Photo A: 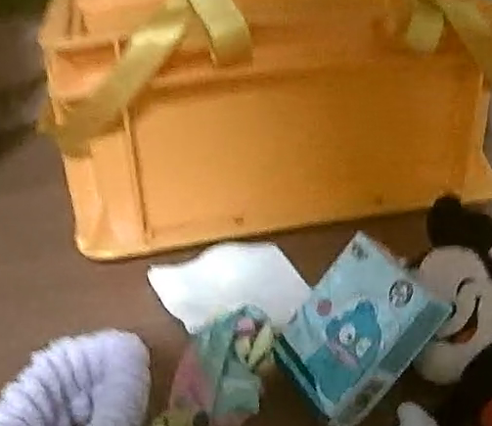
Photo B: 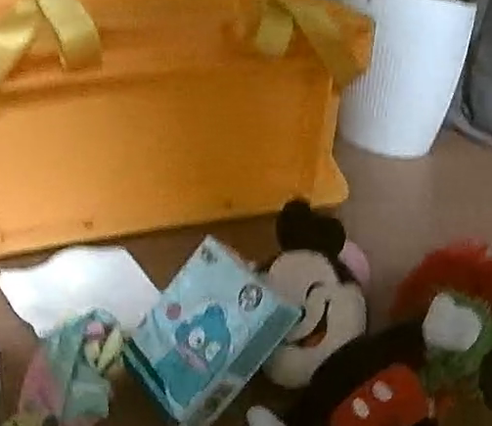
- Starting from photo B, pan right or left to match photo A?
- left
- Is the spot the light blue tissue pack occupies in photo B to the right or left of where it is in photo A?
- left
